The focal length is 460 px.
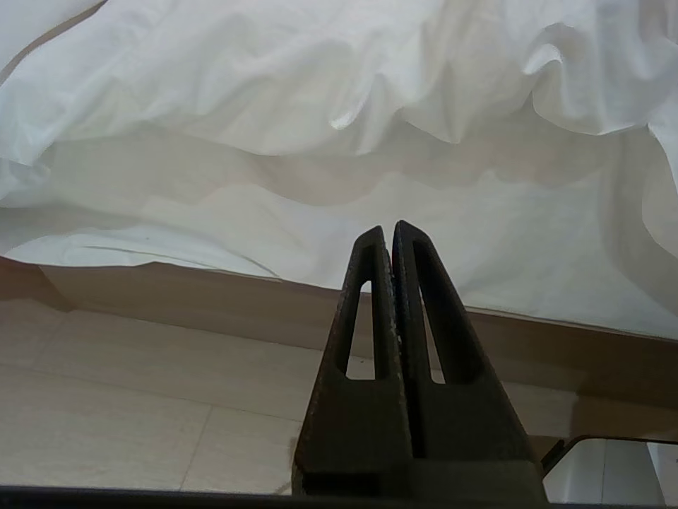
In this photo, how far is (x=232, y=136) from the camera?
14.67 inches

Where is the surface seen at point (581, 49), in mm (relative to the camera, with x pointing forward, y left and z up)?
(280, -150, 126)

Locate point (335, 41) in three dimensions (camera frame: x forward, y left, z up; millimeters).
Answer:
(318, 3, 147)

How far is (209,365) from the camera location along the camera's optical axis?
777mm

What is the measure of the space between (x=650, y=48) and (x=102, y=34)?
0.375m

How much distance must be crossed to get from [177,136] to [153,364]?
48.9 cm

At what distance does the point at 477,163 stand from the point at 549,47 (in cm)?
12.1

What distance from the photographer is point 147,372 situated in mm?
776

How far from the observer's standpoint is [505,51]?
0.279 meters

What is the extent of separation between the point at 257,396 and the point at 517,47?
25.04 inches

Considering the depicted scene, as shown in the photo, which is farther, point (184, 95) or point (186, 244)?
point (186, 244)

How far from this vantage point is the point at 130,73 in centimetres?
34.4

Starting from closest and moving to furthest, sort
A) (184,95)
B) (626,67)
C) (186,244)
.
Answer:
(626,67) → (184,95) → (186,244)

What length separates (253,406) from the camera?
0.738 metres

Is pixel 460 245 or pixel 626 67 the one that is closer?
pixel 626 67

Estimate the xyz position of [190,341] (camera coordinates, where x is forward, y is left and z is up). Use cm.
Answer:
(80.2, 25.8, -15.2)

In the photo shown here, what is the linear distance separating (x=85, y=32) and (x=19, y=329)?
2.264ft

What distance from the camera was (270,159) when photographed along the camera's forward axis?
0.428 metres

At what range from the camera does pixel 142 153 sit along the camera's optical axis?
18.00 inches

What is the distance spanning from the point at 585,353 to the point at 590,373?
70mm

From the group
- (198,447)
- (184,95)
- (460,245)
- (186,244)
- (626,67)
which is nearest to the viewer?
(626,67)

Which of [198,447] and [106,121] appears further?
[198,447]

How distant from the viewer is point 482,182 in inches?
15.81
